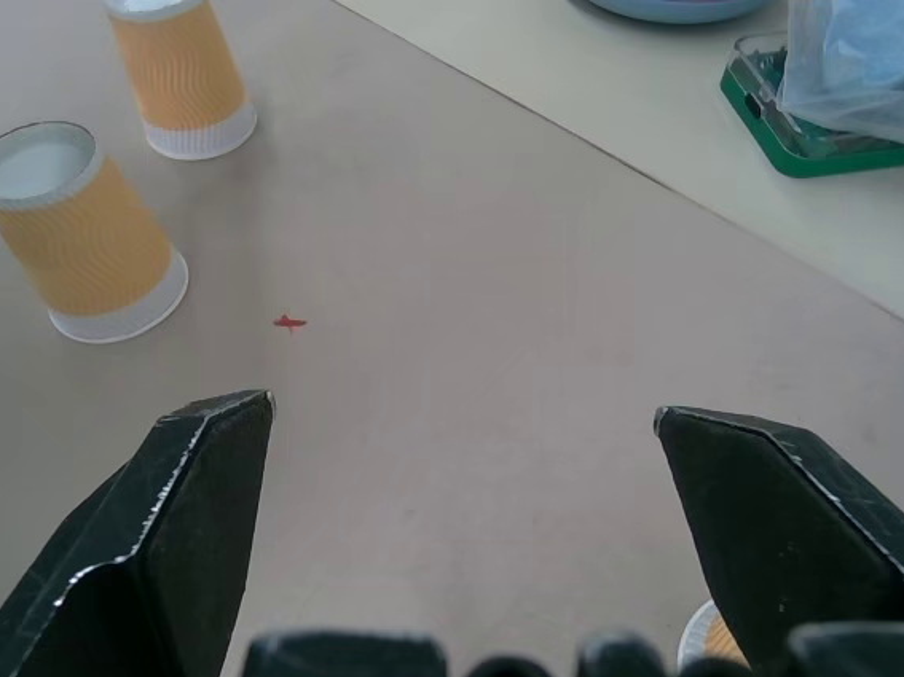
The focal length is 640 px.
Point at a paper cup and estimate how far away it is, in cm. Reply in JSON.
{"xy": [96, 254], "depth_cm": 28.1}
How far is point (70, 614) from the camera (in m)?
0.054
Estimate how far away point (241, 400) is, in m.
0.090
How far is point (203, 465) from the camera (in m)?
0.071
